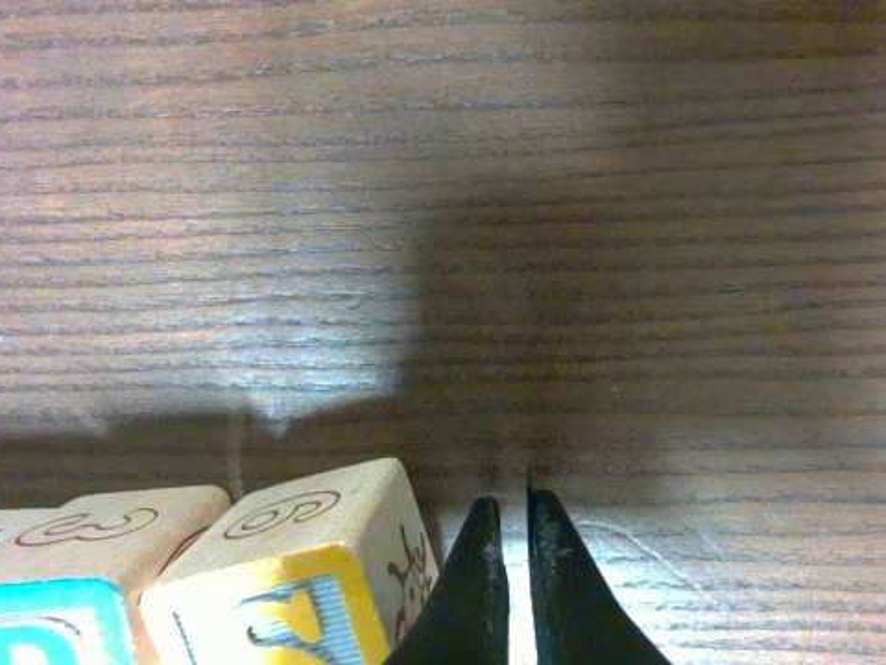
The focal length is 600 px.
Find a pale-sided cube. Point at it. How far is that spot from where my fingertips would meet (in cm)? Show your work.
Where the fingertips would meet: pixel (500, 550), depth ≈ 9.5 cm
Pale-sided cube: pixel (296, 588), depth ≈ 7.6 cm
Forward = object depth - fingertip depth = 7.6 - 9.5 = -1.9 cm
Right of the fingertips ≈ -2.6 cm
Down from the fingertips ≈ -0.2 cm
Distance = √(forward² + right² + down²) = √((-1.9)² + (-2.6)² + (-0.2)²) = 3.2 cm
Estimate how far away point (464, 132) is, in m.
0.095
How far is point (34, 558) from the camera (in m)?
0.084
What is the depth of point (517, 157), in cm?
9.5
